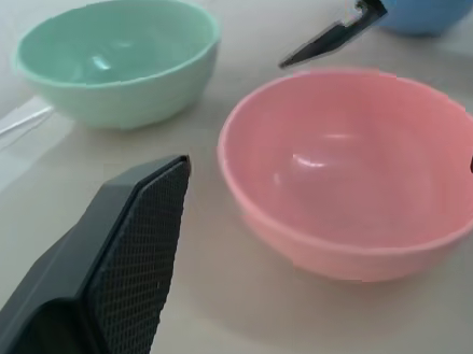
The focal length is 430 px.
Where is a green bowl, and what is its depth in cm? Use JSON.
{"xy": [115, 59], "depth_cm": 34.8}
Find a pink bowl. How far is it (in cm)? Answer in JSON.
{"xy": [353, 183], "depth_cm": 26.7}
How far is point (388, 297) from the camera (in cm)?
20.9
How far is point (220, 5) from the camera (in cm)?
47.9
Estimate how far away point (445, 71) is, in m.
0.376
